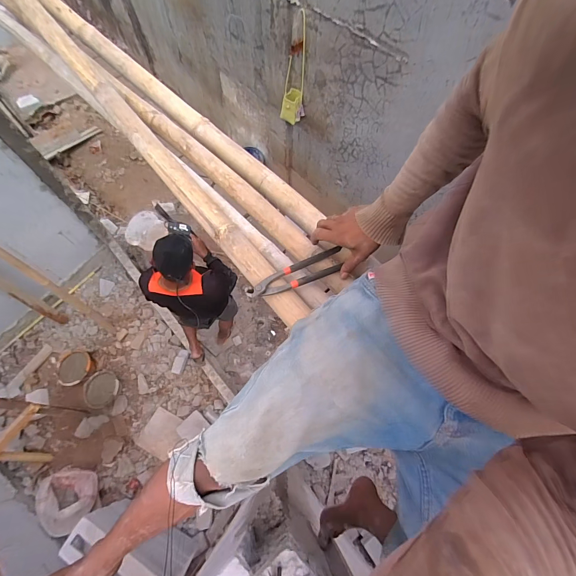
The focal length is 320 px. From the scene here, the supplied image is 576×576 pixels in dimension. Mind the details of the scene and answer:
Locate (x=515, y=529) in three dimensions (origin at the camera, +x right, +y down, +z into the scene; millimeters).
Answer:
(189, 201, 265)

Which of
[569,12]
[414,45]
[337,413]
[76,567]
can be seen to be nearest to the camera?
[569,12]

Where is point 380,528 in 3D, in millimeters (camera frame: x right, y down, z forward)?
(213, 554, 737)

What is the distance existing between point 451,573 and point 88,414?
2.57 meters

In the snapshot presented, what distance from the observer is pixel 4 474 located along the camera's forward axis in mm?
2029

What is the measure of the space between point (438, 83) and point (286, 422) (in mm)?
1710

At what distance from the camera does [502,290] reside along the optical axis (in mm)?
299

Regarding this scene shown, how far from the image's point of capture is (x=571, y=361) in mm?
260

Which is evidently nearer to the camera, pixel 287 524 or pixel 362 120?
pixel 287 524

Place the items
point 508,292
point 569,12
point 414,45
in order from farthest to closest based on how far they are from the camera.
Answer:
point 414,45
point 508,292
point 569,12

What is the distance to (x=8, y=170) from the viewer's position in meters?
1.90

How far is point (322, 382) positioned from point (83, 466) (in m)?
2.52

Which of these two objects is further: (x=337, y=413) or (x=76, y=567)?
(x=76, y=567)

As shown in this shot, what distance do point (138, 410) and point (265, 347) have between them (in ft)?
3.41

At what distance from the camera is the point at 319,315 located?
1.686 feet

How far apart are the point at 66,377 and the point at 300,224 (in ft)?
7.57

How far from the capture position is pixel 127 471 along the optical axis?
2174 millimetres

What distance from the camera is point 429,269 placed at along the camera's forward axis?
0.42 meters

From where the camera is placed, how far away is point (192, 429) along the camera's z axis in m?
2.21

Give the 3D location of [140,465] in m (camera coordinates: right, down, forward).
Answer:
(-1.010, 1.214, 2.182)

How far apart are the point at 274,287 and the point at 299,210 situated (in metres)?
0.21

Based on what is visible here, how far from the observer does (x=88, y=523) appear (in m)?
1.62

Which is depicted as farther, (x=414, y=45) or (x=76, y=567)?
(x=414, y=45)
